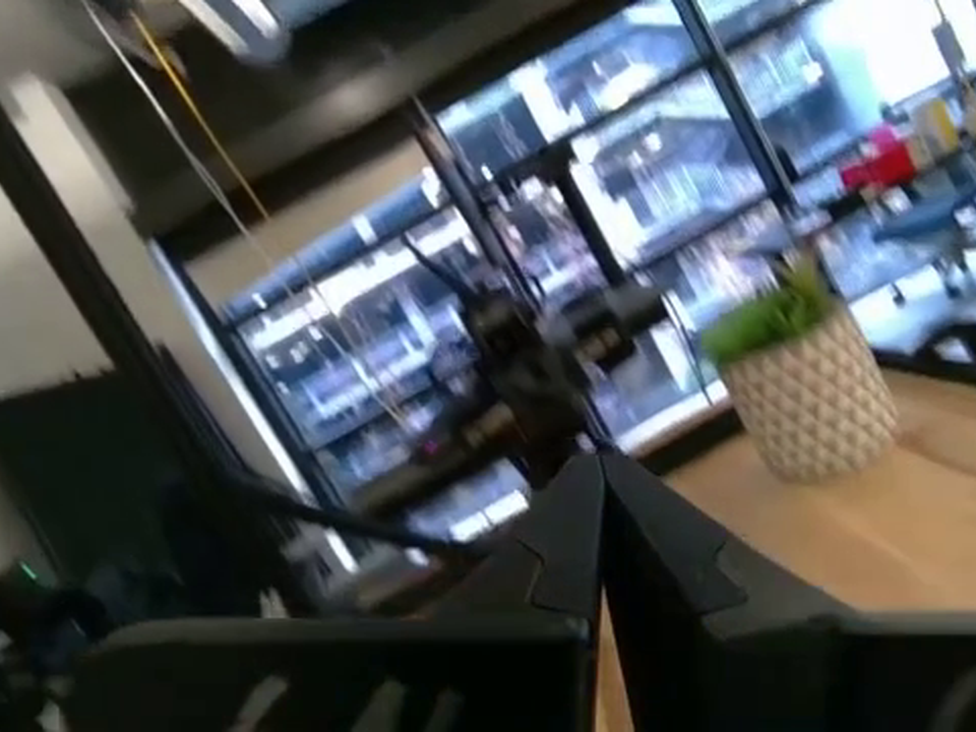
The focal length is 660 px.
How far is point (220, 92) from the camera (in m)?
3.657
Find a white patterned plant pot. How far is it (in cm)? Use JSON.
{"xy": [808, 387], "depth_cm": 57.1}
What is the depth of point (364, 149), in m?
3.787
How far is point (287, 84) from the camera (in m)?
3.667
